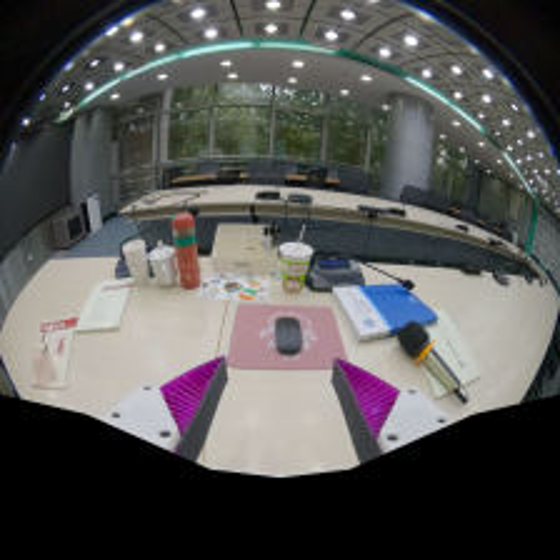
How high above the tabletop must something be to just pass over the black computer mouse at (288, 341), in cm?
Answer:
1.8 centimeters
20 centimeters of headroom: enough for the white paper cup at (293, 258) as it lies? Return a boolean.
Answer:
True
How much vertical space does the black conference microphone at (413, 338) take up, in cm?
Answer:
6.8 centimeters
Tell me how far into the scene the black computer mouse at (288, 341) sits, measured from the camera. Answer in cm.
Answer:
46.9 centimeters
